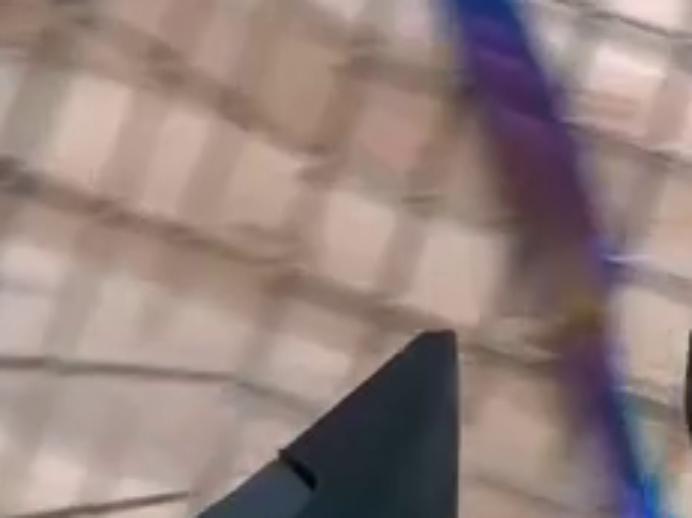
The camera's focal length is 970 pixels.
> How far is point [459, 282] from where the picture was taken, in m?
0.235 metres
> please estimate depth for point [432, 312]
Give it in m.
0.235 metres
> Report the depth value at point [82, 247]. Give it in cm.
24.9 centimetres
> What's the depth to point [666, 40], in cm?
23.0 centimetres
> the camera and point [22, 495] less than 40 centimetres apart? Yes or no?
yes
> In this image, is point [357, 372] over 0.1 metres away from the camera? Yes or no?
yes
